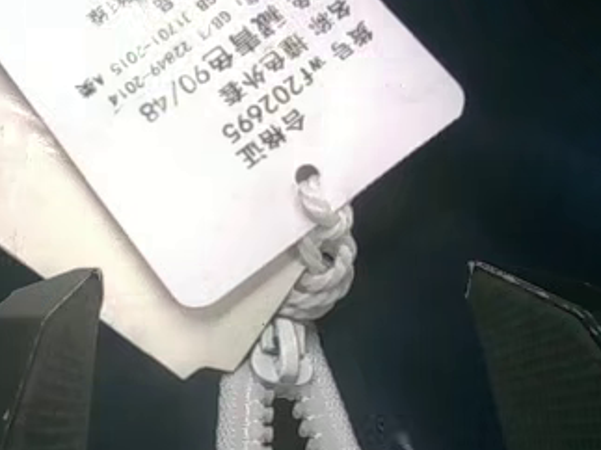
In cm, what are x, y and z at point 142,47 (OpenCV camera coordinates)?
(-2.7, -3.0, 12.1)

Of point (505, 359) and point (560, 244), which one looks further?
point (560, 244)

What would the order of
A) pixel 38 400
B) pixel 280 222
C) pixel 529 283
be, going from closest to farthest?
pixel 38 400 < pixel 529 283 < pixel 280 222

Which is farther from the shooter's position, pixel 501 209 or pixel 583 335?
pixel 501 209

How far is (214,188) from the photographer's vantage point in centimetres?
11.8

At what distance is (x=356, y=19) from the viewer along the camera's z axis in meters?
0.135

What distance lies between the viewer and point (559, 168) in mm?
149

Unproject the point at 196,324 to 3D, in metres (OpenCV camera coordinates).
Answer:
(-0.017, 0.016, 0.117)

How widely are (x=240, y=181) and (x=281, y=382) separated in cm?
3.3

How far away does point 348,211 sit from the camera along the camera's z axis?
0.123 meters

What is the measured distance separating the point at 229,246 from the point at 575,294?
0.052 meters

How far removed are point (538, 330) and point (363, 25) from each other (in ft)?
0.229

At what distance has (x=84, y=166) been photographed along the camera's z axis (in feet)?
0.386

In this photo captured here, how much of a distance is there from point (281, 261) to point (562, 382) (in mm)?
52

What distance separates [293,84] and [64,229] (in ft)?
0.153

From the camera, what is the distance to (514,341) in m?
0.094

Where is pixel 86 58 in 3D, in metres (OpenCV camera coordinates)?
(-0.036, -0.028, 0.121)

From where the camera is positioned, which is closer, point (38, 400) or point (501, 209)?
point (38, 400)

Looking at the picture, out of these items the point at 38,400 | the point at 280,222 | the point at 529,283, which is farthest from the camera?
the point at 280,222

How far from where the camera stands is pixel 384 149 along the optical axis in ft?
0.428

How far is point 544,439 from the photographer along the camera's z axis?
0.085 metres

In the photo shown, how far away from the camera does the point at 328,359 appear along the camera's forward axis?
0.422 ft

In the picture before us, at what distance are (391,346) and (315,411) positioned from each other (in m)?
0.022
